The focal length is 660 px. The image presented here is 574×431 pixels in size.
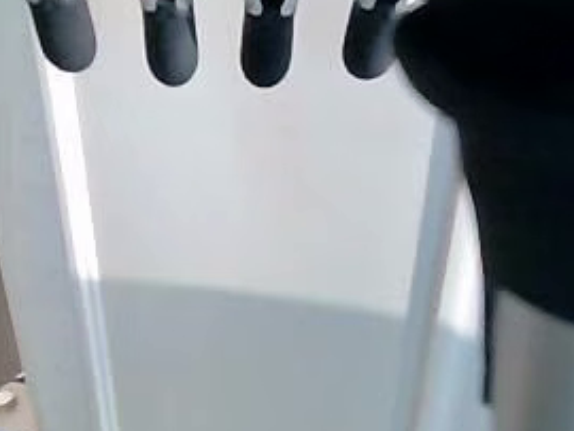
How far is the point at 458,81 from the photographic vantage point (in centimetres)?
6.2

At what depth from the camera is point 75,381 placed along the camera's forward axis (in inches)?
11.63

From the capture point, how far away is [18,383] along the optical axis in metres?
0.39

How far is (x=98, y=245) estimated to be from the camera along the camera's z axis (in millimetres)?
248

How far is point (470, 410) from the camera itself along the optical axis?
23.6cm

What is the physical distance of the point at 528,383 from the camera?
0.07m

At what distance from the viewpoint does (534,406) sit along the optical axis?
7.1 cm

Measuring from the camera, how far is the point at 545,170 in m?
0.06

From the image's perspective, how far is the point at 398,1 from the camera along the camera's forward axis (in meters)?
0.16
